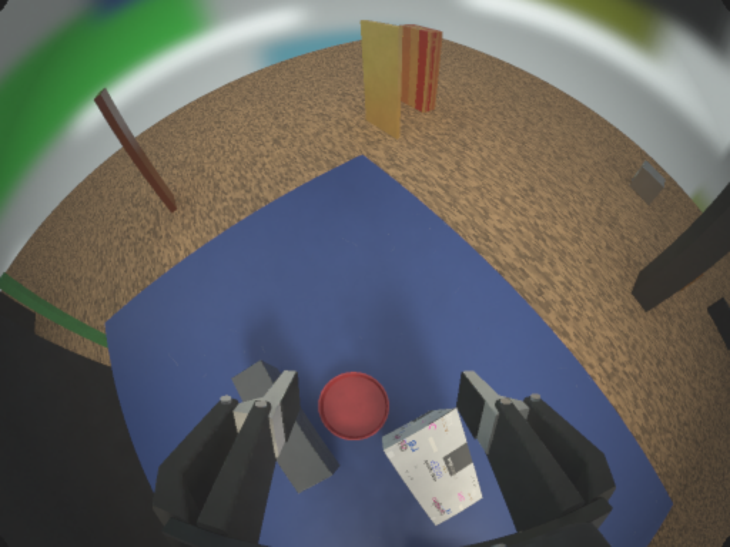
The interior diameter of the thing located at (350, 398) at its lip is 7.8 cm.
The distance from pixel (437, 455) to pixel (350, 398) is 13.6 cm.
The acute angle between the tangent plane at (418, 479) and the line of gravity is 48 deg.
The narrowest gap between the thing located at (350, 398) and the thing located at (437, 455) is 0.9 cm.
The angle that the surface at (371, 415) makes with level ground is 0 deg.
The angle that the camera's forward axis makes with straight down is 29 deg.
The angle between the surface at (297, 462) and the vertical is 90 deg.
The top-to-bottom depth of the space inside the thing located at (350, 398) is 1.0 cm.
